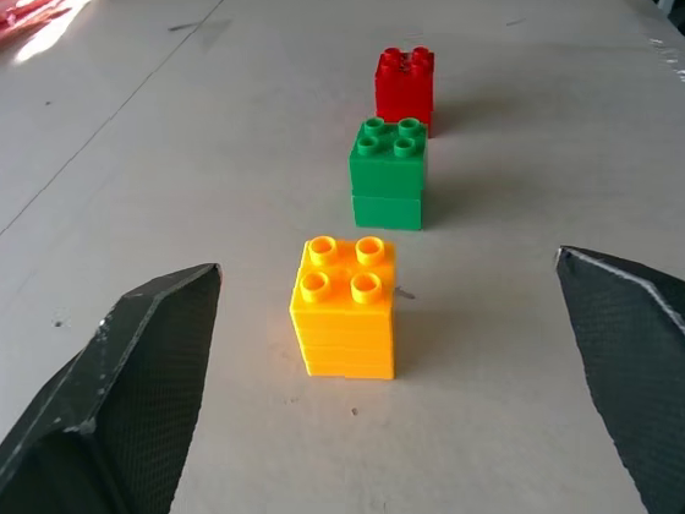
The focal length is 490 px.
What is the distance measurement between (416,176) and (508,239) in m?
0.045

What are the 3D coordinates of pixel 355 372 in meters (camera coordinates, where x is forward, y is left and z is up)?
(0.158, -0.004, -0.037)

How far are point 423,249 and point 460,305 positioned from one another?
0.033 metres

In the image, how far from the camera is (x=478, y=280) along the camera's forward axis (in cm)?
18.3

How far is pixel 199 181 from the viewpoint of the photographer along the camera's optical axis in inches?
9.76

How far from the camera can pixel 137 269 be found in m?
0.206

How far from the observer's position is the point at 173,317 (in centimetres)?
7.7

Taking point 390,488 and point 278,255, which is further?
point 278,255

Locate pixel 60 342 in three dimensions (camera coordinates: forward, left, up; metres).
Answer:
(0.181, 0.106, -0.032)

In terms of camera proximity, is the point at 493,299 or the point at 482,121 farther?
the point at 482,121

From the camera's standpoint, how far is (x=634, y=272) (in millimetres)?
78

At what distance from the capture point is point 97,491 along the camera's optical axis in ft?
0.199

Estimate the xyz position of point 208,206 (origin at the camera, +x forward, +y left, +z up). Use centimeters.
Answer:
(23.3, 6.4, 2.5)

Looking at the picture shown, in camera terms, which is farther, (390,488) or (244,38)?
(244,38)

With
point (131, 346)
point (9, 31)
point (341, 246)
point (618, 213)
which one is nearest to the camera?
point (131, 346)

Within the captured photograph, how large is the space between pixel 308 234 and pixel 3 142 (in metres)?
0.221

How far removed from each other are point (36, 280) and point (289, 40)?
0.257 m

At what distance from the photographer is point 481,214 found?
0.691 feet

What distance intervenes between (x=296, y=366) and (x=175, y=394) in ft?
0.294

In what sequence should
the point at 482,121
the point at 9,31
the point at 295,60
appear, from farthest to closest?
the point at 9,31 > the point at 295,60 > the point at 482,121

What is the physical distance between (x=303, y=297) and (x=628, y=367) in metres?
0.088

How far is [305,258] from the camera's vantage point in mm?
154

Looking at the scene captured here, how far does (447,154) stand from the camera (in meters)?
0.244
